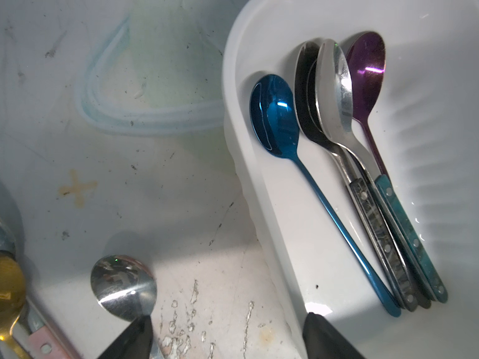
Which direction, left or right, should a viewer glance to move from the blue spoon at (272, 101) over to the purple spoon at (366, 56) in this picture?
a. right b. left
a
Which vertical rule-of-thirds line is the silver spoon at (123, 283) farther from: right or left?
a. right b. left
a
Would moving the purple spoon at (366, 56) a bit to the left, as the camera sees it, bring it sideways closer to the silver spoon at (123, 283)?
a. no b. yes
b
